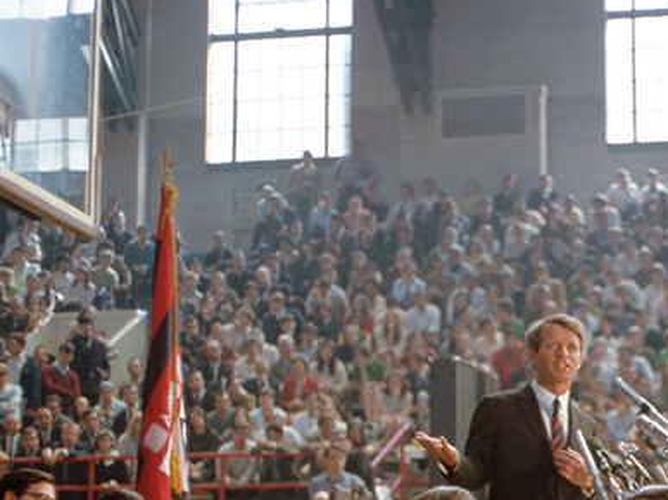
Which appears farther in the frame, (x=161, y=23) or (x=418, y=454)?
(x=161, y=23)

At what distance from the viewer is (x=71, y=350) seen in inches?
544

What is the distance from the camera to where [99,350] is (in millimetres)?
13954

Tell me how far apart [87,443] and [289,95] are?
30.0 ft

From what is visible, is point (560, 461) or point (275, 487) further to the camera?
point (275, 487)

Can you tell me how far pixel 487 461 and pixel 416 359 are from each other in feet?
31.0

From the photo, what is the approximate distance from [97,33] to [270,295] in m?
8.50

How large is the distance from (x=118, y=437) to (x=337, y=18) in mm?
9545

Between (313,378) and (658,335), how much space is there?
349cm

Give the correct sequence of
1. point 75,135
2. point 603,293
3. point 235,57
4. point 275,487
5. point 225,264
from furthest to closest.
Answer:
point 235,57, point 225,264, point 603,293, point 275,487, point 75,135

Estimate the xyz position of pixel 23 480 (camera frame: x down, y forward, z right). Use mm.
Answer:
(735, 4427, -986)

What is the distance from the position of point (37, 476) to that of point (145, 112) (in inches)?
675

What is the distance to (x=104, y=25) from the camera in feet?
64.9

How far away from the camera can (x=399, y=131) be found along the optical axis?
66.2 feet

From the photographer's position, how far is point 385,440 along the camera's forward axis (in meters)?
12.8

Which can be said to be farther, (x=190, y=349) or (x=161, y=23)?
(x=161, y=23)

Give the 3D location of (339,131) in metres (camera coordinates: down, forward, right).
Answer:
(-1.76, 20.68, 0.09)

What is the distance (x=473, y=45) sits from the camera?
20309 millimetres

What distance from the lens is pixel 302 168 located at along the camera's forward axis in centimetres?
1931

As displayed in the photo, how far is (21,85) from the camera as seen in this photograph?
6.70 m

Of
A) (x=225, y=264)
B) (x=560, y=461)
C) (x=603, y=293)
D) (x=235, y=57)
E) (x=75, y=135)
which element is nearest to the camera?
(x=560, y=461)

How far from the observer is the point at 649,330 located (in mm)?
13545

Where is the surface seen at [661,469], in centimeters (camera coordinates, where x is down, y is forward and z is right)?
(83, 507, 124)
